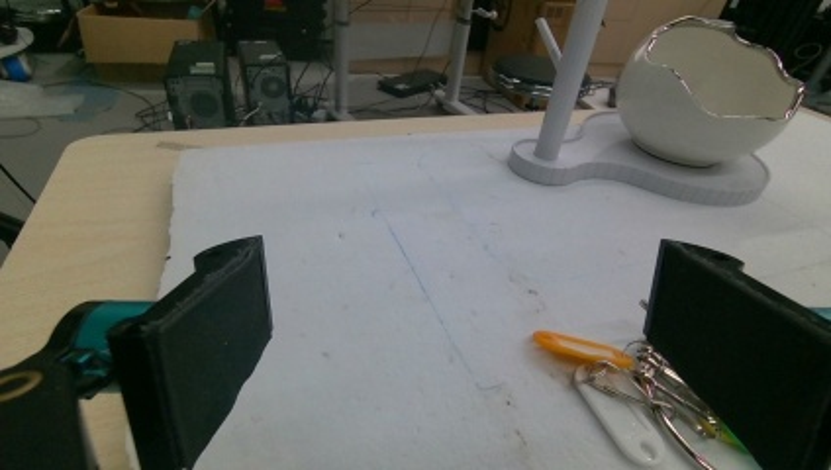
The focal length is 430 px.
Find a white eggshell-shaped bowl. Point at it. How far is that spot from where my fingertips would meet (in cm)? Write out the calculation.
Where the fingertips would meet: at (451, 263), depth ≈ 11.4 cm
White eggshell-shaped bowl: at (708, 93), depth ≈ 40.8 cm
Ahead = object depth - fingertip depth = 40.8 - 11.4 = 29.4 cm
Right of the fingertips ≈ 27.4 cm
Down from the fingertips ≈ -14.5 cm
Total distance = √(ahead² + right² + down²) = √(29.4² + 27.4² + (-14.5)²) = 42.7 cm
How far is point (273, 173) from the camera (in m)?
0.32
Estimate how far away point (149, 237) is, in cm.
27.8
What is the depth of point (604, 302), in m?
0.25
